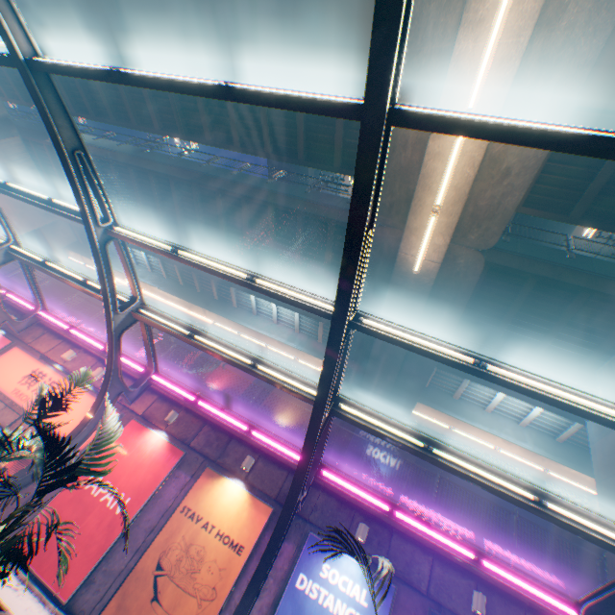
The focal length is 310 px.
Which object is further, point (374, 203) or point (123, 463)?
point (123, 463)

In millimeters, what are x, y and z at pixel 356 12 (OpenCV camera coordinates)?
(1394, -8326, 8664)

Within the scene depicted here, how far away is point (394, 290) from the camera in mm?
12055

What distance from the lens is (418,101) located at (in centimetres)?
855

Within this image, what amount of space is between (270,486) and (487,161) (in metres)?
11.9

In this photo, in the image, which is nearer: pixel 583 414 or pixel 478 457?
pixel 583 414

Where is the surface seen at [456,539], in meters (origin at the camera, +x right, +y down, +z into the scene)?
(4.08, 6.34, 8.41)

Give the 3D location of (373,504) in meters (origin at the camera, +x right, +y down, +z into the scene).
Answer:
(1.93, 5.76, 9.01)

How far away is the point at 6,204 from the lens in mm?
23109

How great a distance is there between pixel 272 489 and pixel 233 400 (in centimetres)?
369

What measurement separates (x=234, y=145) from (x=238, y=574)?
16.6 metres

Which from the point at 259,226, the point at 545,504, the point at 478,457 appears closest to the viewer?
the point at 545,504

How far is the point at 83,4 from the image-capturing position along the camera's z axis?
41.0 feet

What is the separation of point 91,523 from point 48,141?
1008 inches

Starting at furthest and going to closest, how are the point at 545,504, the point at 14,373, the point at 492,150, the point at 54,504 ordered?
the point at 14,373
the point at 54,504
the point at 492,150
the point at 545,504

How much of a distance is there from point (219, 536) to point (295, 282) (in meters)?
11.4

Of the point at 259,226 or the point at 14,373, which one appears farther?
the point at 259,226

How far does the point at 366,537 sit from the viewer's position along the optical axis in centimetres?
919

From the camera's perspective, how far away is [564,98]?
23.7 feet

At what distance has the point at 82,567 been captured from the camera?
845cm

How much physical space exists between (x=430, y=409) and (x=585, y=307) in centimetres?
904

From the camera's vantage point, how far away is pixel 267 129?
532 inches

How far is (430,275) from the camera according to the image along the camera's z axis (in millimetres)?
10930
